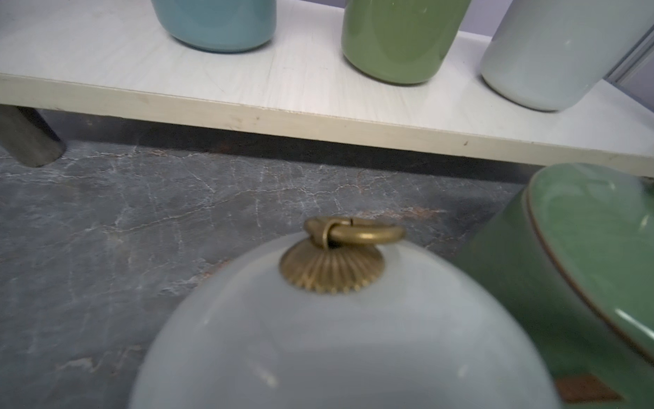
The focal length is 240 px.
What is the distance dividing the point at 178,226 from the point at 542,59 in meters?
0.249

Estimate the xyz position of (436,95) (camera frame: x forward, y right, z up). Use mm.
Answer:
(156, 73, 68)

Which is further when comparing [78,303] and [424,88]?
[424,88]

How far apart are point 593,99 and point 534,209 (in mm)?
211

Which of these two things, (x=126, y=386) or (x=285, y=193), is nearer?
(x=126, y=386)

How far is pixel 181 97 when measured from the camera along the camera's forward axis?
0.381ft

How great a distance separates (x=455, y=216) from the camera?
0.592 ft

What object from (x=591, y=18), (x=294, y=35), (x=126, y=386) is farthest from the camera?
(x=294, y=35)

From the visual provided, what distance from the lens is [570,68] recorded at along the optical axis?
0.144 m

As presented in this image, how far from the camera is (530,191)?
0.080 m

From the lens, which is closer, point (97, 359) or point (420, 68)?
point (97, 359)

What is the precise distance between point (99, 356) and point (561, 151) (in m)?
0.266

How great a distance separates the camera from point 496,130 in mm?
141

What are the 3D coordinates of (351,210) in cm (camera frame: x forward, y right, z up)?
(17.0, 1.8, -0.4)

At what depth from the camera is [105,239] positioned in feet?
0.441

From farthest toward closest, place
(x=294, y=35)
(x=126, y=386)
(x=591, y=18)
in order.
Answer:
(x=294, y=35)
(x=591, y=18)
(x=126, y=386)

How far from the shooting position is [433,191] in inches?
7.59

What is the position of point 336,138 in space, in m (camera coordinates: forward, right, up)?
(0.134, 0.006, 0.035)

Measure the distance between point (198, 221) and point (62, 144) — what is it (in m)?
0.115

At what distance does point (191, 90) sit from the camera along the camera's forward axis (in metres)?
0.120

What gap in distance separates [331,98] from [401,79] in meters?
0.053

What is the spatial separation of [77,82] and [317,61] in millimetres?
125

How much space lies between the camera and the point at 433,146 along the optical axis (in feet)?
0.458
